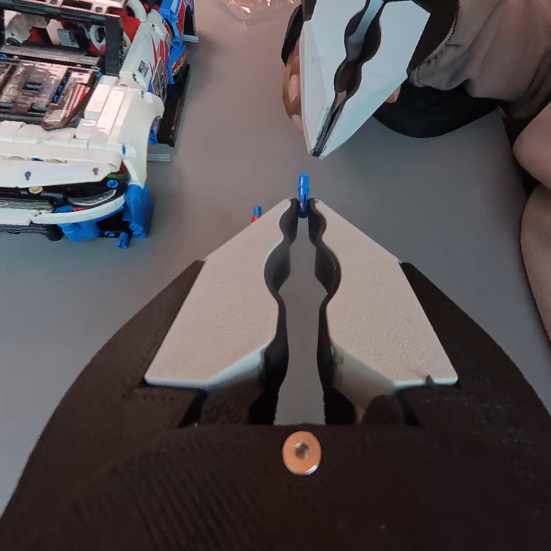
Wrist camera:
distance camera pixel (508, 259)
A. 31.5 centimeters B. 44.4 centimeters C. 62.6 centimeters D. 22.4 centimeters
D. 22.4 centimeters
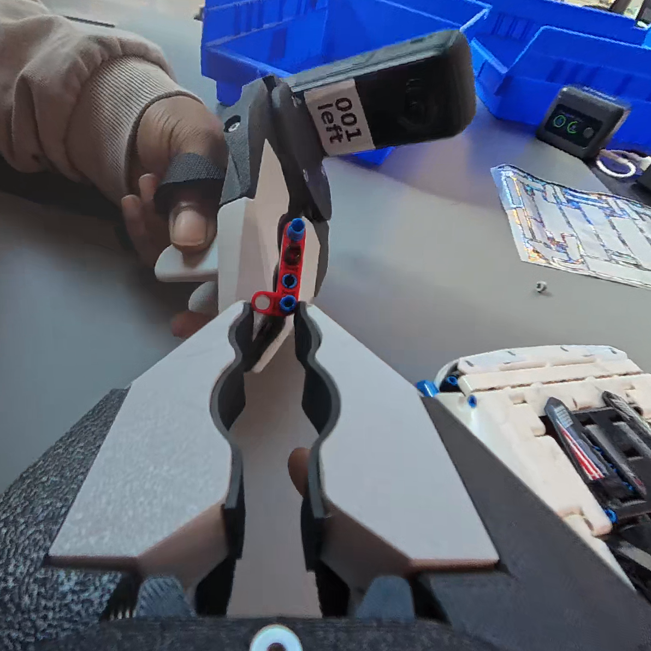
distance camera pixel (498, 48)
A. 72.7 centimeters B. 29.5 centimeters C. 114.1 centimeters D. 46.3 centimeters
A. 72.7 centimeters
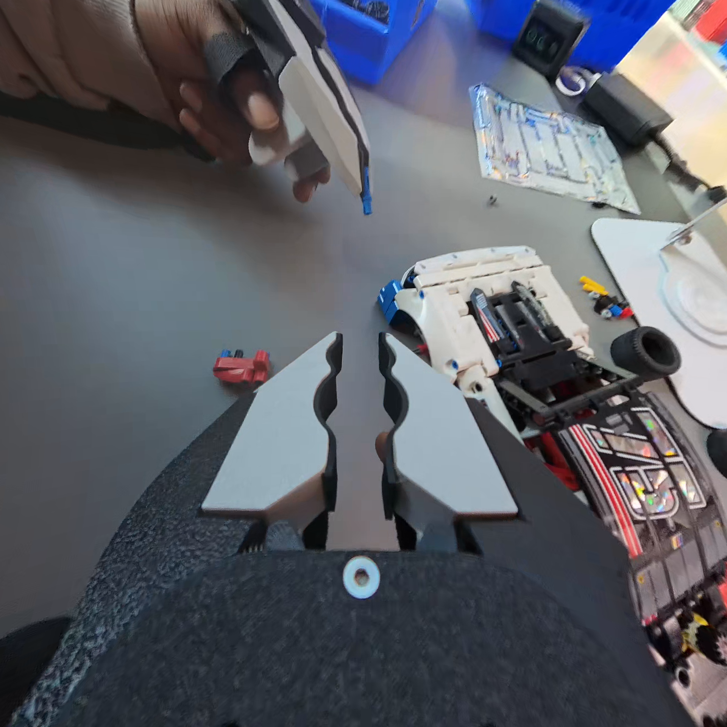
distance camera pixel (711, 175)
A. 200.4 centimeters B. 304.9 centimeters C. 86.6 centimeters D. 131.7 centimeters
A. 200.4 centimeters
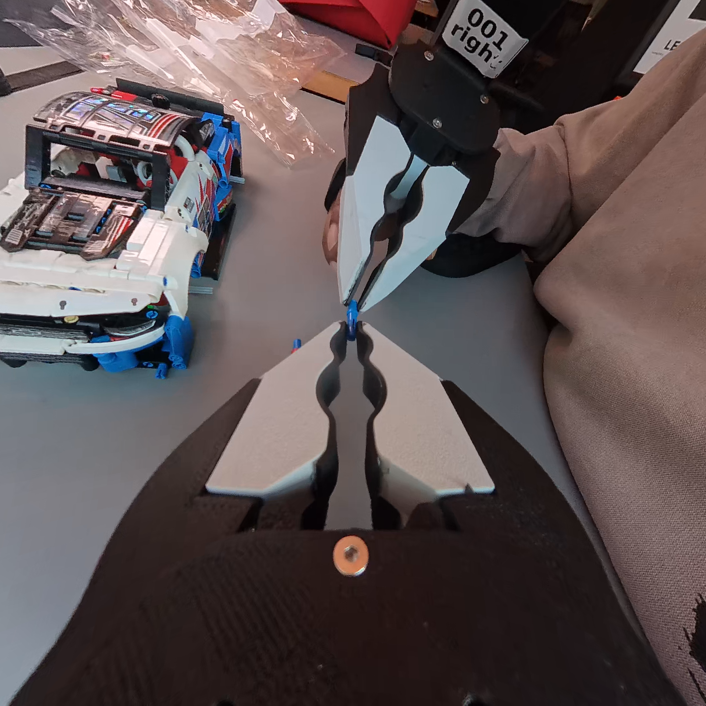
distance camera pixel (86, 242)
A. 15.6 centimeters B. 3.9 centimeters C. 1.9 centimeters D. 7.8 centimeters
A. 15.6 centimeters
